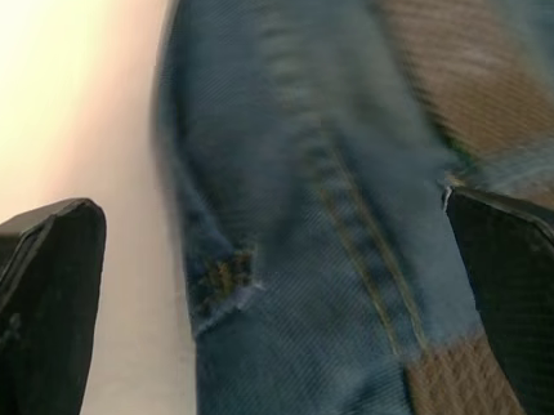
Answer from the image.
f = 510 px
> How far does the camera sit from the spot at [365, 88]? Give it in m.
0.158 m
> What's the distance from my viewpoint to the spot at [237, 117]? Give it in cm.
14.5 cm
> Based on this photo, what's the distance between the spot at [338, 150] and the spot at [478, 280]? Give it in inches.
2.4 in
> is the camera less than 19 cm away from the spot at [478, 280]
yes
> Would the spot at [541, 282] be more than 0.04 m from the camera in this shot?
yes
